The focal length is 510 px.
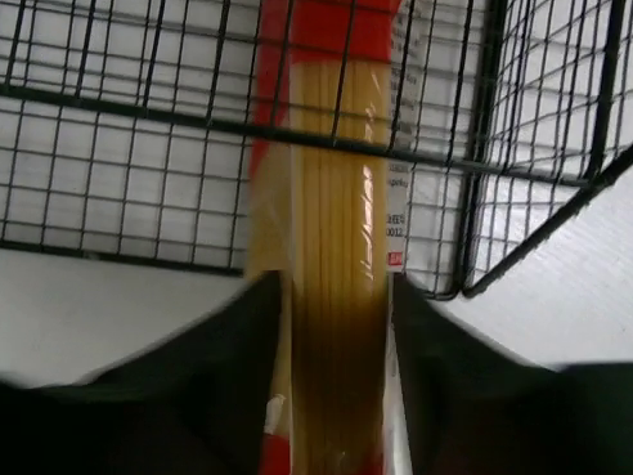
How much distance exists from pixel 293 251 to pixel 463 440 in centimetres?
7.9

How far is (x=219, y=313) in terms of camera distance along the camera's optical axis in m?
0.11

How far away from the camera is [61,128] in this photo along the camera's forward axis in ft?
0.60

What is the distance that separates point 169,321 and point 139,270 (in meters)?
0.02

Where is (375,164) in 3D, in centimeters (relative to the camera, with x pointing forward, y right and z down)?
(12.2, 1.4, -1.8)

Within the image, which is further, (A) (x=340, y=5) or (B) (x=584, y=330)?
(B) (x=584, y=330)

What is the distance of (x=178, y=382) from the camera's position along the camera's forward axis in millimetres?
71

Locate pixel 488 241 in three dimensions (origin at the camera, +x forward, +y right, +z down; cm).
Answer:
(19.4, 6.8, 0.2)

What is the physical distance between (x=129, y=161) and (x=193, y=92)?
1.34 inches

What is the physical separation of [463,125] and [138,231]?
12.8cm

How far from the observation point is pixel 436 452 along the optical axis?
66 mm

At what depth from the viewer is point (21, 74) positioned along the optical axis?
183mm

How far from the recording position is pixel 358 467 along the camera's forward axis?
0.419 feet

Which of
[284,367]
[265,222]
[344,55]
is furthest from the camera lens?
[265,222]

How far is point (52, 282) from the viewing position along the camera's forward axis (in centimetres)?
18.7

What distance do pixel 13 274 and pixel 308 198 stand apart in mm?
126

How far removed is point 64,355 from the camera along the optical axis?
189 mm

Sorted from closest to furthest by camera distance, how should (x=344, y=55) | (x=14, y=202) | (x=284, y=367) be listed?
(x=344, y=55) < (x=284, y=367) < (x=14, y=202)

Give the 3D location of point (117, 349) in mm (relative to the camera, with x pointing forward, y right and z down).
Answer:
(189, -72, 41)

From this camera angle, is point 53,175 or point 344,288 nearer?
point 344,288

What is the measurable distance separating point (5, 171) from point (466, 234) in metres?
0.17

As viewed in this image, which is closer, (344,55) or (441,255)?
(344,55)

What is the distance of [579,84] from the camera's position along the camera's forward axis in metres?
0.19
